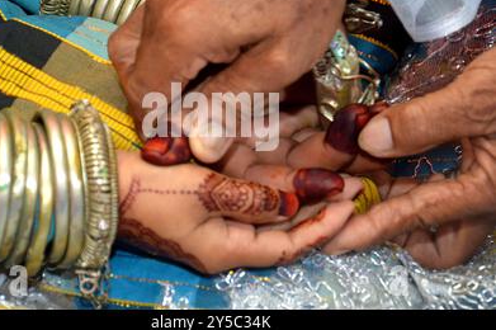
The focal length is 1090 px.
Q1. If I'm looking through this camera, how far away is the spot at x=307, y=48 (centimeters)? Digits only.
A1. 46

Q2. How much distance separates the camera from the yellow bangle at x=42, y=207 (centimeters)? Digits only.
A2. 45

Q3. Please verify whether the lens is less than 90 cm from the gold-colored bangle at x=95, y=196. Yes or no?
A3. yes

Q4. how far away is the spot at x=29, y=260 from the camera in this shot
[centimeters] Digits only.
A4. 46

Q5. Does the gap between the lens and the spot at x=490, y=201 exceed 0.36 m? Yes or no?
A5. yes

